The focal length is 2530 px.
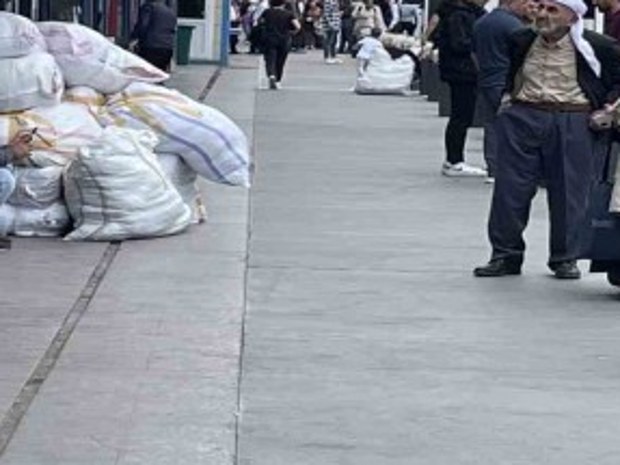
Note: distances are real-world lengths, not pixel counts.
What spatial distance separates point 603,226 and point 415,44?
101 feet

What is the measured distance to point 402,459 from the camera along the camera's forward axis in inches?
322

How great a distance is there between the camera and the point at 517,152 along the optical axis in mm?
13473

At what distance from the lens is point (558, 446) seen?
8.49 m

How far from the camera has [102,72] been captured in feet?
53.6

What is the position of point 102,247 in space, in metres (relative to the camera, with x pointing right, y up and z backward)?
(-1.20, -0.09, -14.77)

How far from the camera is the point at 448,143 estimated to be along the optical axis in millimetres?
21401

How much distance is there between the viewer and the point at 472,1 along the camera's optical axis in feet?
73.8

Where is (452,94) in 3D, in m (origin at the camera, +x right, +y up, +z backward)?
(1.21, 1.18, -21.47)

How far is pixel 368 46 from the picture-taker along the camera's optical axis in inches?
1605

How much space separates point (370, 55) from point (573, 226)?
27.1m

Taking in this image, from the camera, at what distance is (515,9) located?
17265mm

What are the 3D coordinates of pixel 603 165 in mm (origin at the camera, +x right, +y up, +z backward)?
(1589, 362, -13618)

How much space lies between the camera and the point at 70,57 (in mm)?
16321

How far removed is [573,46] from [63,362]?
14.1 ft
